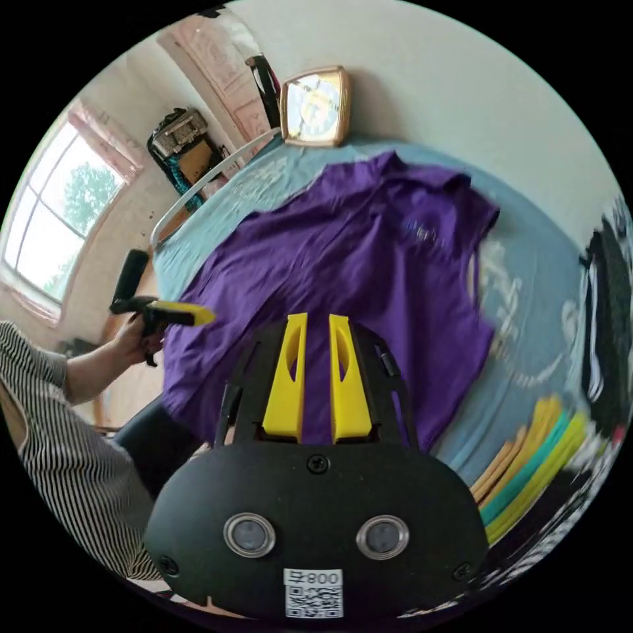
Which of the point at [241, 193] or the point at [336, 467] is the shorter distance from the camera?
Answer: The point at [336, 467].
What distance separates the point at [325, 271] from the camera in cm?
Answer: 34.4 centimeters.
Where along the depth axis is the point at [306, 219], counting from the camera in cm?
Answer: 41.9 centimeters.
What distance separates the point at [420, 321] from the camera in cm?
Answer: 27.2 centimeters.
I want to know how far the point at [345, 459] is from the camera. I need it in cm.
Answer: 4.5 centimeters.
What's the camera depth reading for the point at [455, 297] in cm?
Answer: 27.6 centimeters.
